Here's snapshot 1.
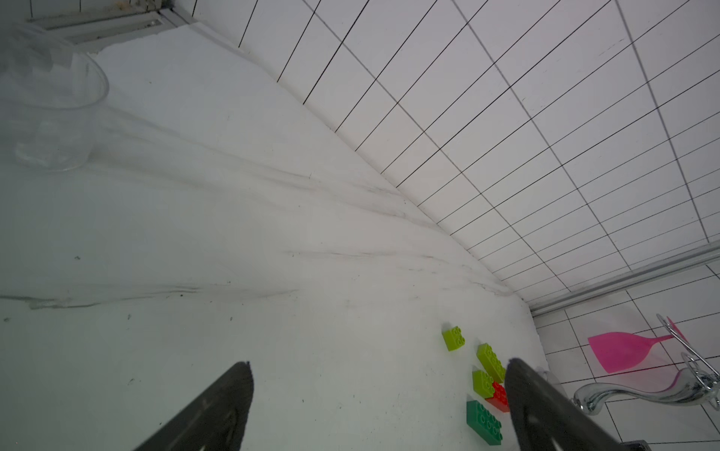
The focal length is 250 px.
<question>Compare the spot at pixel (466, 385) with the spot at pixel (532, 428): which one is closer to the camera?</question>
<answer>the spot at pixel (532, 428)</answer>
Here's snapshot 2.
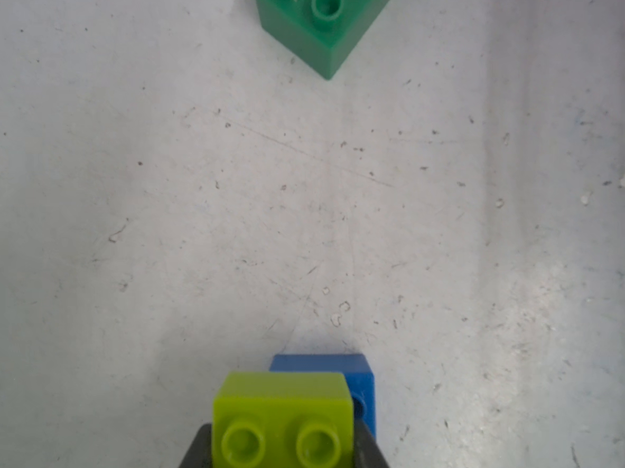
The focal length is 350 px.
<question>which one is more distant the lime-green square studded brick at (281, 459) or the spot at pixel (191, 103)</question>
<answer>the spot at pixel (191, 103)</answer>
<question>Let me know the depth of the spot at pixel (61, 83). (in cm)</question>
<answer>11 centimetres</answer>
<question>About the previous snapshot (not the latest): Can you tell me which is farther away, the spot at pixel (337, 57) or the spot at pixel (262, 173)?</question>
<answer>the spot at pixel (337, 57)</answer>
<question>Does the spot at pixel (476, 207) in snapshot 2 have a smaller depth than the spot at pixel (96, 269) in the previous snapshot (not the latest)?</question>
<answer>yes</answer>
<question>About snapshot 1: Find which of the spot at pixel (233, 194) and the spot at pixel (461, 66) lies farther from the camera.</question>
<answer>the spot at pixel (461, 66)</answer>
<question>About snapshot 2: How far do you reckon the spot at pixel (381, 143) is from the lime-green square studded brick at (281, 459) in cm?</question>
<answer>9 centimetres</answer>
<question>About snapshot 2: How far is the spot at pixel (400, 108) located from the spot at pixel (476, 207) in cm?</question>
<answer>4 centimetres</answer>
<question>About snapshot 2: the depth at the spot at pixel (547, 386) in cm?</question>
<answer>12 centimetres</answer>
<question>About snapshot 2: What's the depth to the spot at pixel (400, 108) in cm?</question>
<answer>12 centimetres</answer>
